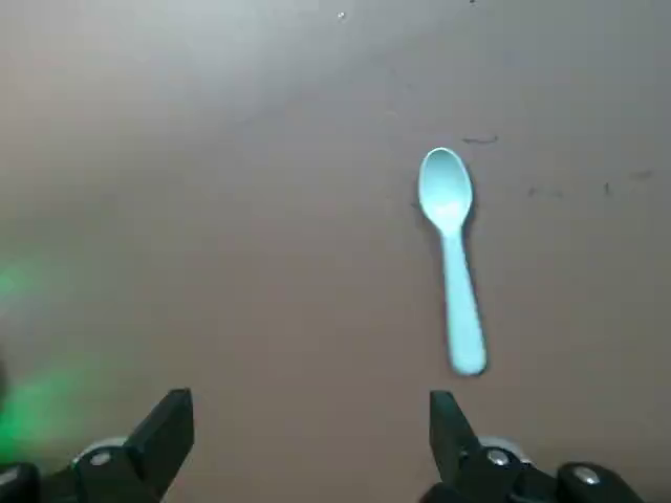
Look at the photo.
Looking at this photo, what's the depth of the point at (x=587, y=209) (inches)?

9.6

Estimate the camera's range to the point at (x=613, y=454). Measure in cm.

26.0

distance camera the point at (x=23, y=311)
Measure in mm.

411

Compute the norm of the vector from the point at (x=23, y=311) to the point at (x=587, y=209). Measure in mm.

508

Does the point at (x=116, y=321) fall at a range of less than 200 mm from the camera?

No.

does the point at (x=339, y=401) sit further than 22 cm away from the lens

Yes.

